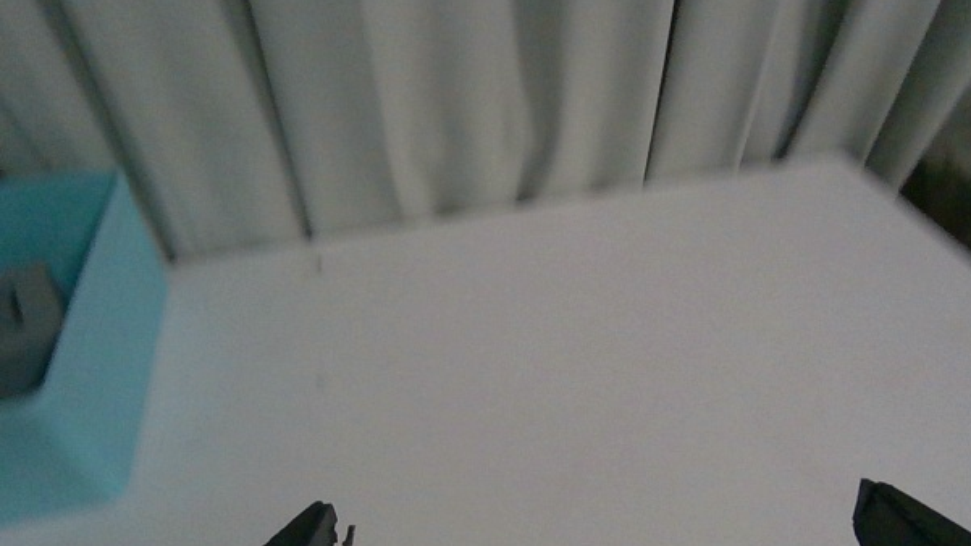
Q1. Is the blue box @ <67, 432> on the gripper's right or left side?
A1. Left.

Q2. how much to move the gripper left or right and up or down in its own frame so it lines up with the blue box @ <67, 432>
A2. 24.9 cm to the left, 13.2 cm down.

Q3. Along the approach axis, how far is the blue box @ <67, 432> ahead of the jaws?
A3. 19.9 cm.

